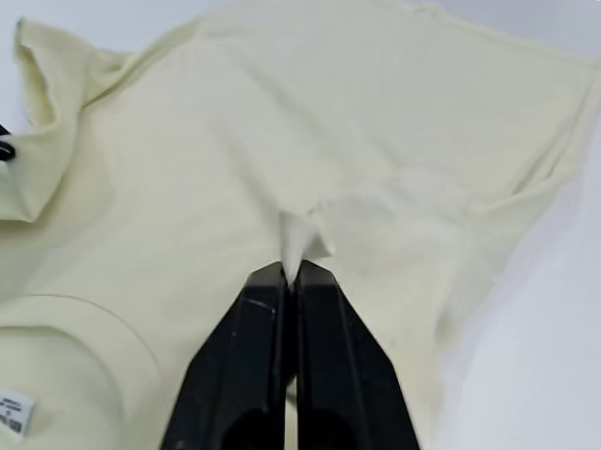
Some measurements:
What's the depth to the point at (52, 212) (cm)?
I'd estimate 19.1 cm.
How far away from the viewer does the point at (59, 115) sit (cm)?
The camera is 20.8 cm from the point at (59, 115).
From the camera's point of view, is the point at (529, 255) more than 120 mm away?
Yes
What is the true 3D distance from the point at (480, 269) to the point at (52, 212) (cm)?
It comes to 24.5 cm.
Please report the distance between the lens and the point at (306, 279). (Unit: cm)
Roughly 7.8 cm.
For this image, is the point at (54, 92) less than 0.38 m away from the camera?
Yes
